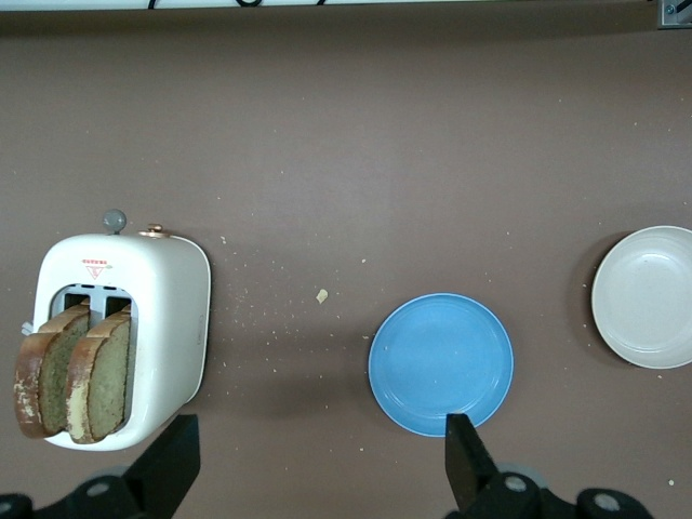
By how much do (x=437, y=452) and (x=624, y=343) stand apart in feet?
1.002

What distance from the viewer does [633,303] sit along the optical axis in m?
0.585

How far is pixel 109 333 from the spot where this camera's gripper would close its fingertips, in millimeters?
304

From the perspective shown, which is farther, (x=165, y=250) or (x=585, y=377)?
(x=585, y=377)

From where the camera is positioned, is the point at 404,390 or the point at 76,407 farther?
the point at 404,390

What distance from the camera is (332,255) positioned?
58.2 centimetres

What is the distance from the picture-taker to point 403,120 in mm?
577

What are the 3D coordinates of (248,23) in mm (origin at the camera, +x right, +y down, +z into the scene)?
(-139, -328, 566)

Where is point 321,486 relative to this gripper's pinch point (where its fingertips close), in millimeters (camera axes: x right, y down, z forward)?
(-30, 255, 430)

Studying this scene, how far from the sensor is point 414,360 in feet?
1.917

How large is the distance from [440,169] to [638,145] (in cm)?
28.3

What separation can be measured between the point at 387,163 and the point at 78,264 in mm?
388

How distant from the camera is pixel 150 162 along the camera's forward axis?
0.570m

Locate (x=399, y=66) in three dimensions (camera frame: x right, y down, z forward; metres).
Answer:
(0.068, -0.272, 0.574)

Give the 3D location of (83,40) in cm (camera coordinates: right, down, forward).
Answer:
(-36.0, -30.3, 56.2)

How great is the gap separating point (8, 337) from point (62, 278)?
26.2 cm

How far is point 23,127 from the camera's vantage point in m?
0.564

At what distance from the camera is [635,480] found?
0.604 metres

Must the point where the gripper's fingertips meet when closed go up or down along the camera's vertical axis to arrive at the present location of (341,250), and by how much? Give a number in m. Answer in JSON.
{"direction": "up", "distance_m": 0.081}

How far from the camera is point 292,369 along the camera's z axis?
58.6 cm

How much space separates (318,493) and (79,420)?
362mm

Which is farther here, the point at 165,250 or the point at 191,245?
the point at 191,245

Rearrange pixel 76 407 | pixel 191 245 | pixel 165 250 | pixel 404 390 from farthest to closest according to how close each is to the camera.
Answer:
pixel 404 390
pixel 191 245
pixel 165 250
pixel 76 407

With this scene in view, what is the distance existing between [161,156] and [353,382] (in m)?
0.410

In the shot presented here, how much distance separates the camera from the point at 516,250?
587 mm

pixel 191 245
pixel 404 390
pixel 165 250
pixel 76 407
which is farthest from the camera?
pixel 404 390

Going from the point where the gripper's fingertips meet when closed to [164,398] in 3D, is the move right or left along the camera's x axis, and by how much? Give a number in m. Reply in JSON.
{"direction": "left", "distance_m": 0.191}
